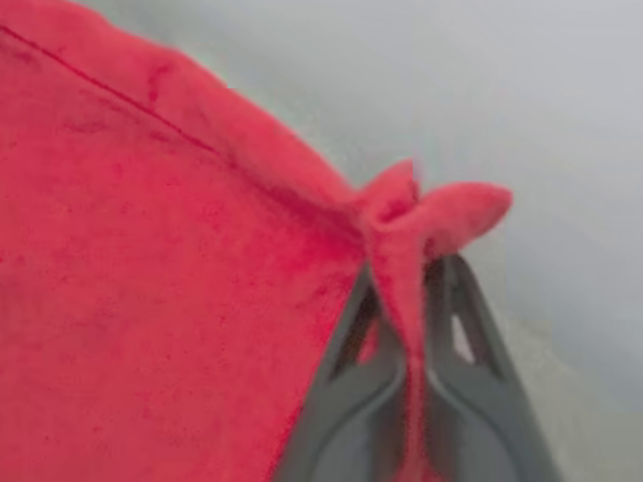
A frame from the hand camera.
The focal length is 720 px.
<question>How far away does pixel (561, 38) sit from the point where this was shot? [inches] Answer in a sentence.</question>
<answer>That's 19.9 in.</answer>
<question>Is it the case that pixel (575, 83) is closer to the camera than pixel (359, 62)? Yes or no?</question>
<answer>yes</answer>
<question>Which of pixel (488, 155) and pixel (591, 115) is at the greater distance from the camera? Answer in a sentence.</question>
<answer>It's pixel (488, 155).</answer>
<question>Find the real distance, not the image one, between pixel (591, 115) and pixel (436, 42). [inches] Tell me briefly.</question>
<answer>5.8 in or so.</answer>
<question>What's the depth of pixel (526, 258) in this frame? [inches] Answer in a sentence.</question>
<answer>Its depth is about 25.2 in.</answer>
